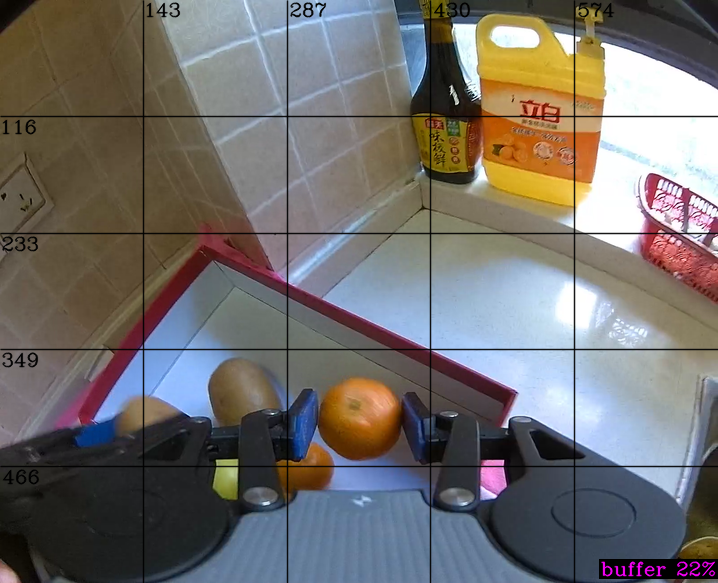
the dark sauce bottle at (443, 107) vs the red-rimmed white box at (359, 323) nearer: the red-rimmed white box
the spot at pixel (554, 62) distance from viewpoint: 0.218 metres
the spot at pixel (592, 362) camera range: 0.259 metres
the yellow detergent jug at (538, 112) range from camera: 0.265 metres
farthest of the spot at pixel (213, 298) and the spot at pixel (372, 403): the spot at pixel (213, 298)
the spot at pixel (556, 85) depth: 0.232 metres
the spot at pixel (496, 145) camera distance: 0.328 metres
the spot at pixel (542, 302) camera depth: 0.314 metres
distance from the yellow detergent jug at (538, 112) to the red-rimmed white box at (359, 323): 0.289 metres
